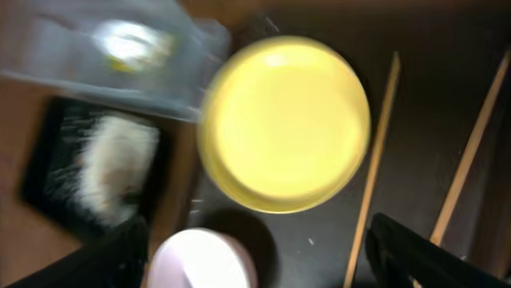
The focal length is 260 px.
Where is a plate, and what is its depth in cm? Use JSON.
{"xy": [283, 124], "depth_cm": 28.9}
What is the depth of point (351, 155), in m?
0.25
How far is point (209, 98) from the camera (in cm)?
31.4
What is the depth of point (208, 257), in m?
0.29
